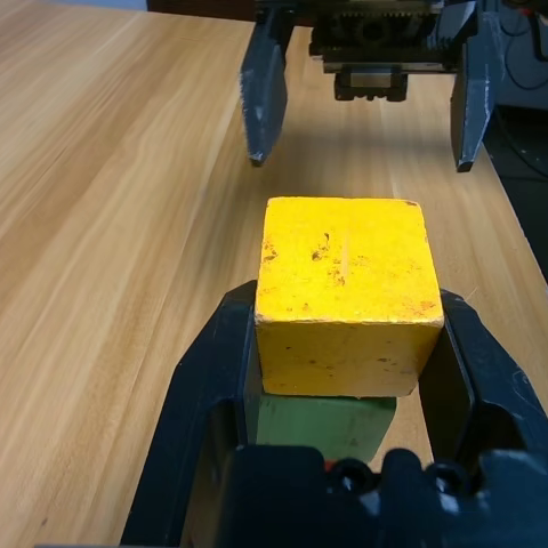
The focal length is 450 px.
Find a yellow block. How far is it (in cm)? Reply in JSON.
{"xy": [349, 311], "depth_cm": 9.4}
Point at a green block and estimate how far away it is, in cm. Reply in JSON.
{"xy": [345, 427], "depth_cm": 12.9}
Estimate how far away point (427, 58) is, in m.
0.204
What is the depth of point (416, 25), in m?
0.199
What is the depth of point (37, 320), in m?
0.232
